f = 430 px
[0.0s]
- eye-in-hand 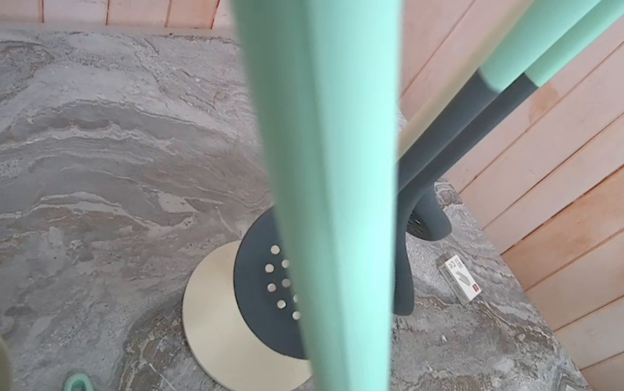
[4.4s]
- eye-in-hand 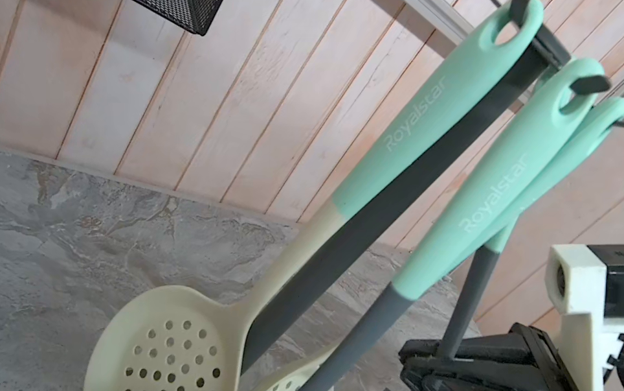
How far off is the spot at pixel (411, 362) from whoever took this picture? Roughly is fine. It's 255 mm away.
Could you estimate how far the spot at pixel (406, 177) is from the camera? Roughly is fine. Around 205 mm.
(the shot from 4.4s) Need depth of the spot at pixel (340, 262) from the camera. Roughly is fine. It's 242 mm away.
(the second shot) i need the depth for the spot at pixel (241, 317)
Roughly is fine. The camera is 264 mm from the spot at pixel (241, 317).
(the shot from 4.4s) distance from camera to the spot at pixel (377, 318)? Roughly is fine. It's roughly 192 mm from the lens.
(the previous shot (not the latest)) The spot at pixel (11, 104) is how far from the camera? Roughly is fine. Maybe 417 mm.
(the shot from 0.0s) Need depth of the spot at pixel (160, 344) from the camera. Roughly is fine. Roughly 361 mm.
